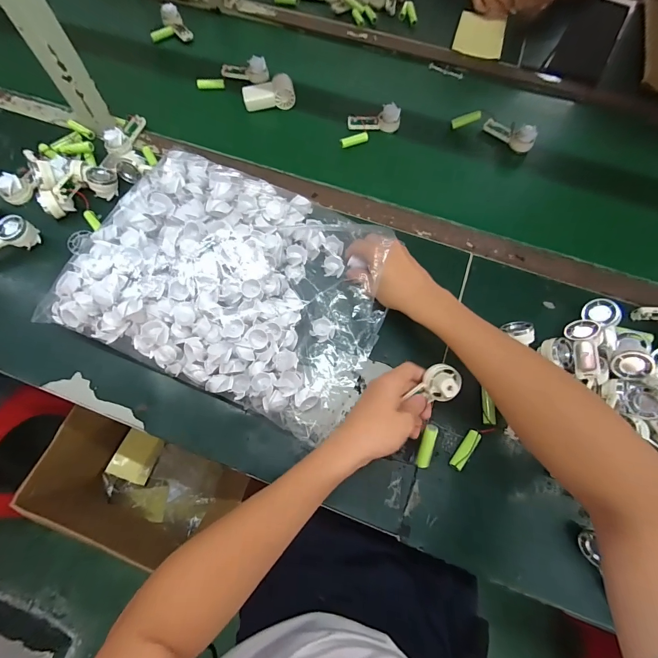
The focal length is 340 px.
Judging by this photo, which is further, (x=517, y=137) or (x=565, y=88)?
(x=565, y=88)

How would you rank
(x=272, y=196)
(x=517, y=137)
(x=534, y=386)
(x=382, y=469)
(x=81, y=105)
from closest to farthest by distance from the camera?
(x=534, y=386) → (x=382, y=469) → (x=272, y=196) → (x=81, y=105) → (x=517, y=137)

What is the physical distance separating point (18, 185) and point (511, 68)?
2.975 ft

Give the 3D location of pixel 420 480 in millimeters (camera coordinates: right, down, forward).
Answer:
(106, 177, 391)

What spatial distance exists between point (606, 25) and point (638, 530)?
39.82 inches

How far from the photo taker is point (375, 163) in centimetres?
73.9

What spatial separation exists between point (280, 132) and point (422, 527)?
2.407 ft

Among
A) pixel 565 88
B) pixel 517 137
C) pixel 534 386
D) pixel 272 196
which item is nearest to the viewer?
pixel 534 386

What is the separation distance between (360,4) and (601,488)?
0.946 meters

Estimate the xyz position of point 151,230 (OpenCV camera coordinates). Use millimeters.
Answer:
(-222, -124, 421)

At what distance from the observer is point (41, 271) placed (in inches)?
19.52

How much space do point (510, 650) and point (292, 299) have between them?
3.731 feet

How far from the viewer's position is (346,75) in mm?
693

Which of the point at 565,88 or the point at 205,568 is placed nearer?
the point at 205,568

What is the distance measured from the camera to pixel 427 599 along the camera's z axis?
1.409ft

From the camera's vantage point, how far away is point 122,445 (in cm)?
85.8

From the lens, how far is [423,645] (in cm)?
40.4

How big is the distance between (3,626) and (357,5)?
1651mm

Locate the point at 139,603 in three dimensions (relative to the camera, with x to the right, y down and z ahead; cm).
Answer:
(-16.4, 23.7, 29.1)

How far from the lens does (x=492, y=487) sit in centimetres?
41.9

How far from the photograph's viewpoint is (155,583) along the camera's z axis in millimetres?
294

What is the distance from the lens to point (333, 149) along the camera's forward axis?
0.730 m

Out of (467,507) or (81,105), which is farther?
(81,105)
